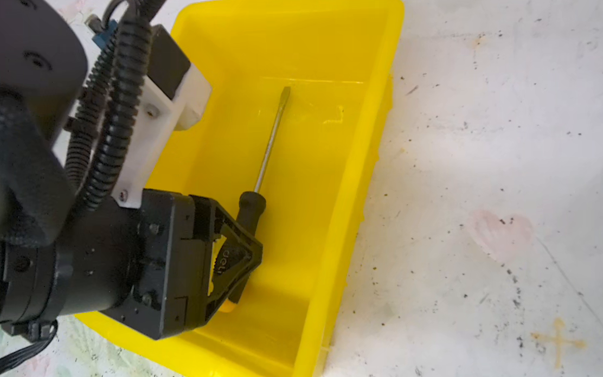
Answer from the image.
Prompt: what depth is point (183, 222) at
Report lengths in inches.
Response: 6.8 in

Prompt: Which has the larger depth value, point (380, 86) or point (490, 92)?
Response: Point (490, 92)

Prompt: In this picture, how far from the camera is point (455, 227) (inches)?
Response: 10.0 in

Prompt: What's the camera's distance to point (417, 222) (inches)?
Response: 10.3 in

Prompt: Measure how far point (417, 222) and point (380, 86) are from each other. Report lengths in inches.
Response: 3.7 in

Prompt: Camera-to-point (468, 170) range (inches)?
Response: 10.5 in

Prompt: Distance of point (485, 278) from the lens (inches)?
Response: 9.3 in

Prompt: I'd like to know the distance between point (183, 222) and point (485, 278). Report lengths in inches.
Response: 7.5 in

